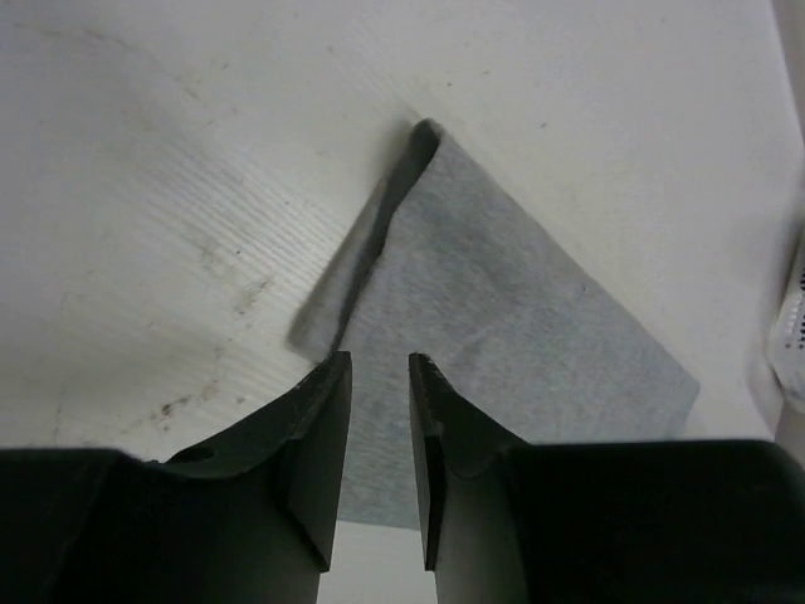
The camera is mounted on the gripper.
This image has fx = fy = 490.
<question>If the gripper moves 50 mm in the direction it points, is it still short of the grey garment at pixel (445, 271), or not? (yes/no)</question>
<answer>Yes.</answer>
<question>How far do I need to slide sideways to line up with the grey garment? Use mm. Leave out the unit. Use signs: + is left.</question>
<answer>-32</answer>
